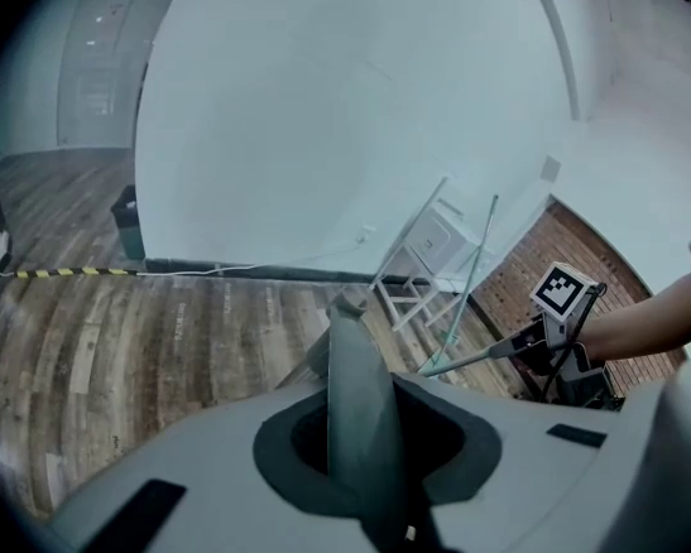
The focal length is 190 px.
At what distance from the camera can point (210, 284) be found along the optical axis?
2.748ft

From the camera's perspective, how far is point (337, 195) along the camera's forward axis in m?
0.81

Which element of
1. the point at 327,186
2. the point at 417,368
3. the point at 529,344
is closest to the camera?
the point at 529,344

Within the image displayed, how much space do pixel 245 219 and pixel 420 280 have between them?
1.41 m

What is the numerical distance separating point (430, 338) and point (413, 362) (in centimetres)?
29.1

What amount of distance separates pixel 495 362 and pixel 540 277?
937 mm

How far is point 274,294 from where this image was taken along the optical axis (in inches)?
38.13

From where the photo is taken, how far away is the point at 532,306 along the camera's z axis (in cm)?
131.1

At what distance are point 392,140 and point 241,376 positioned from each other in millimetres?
1101

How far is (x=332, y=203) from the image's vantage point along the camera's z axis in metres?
0.83

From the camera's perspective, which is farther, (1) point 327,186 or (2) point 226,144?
(1) point 327,186

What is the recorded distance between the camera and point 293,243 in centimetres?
91.7

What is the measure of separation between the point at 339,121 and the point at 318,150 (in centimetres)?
12.9

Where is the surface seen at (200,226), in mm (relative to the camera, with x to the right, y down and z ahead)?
(-598, -203, 687)

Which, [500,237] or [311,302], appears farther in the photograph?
[500,237]

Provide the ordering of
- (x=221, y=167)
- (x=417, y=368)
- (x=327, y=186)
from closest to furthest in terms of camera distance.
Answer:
(x=221, y=167), (x=327, y=186), (x=417, y=368)

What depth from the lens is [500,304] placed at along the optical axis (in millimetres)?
1589

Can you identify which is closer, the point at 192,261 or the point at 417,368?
the point at 192,261

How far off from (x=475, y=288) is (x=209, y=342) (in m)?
2.33

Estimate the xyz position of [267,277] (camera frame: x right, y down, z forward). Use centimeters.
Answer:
(-42.0, 0.2, 100.1)

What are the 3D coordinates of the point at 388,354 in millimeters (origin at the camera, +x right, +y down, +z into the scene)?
(229, 428, 978)

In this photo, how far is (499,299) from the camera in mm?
1603

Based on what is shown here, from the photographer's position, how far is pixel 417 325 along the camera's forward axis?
4.134 ft
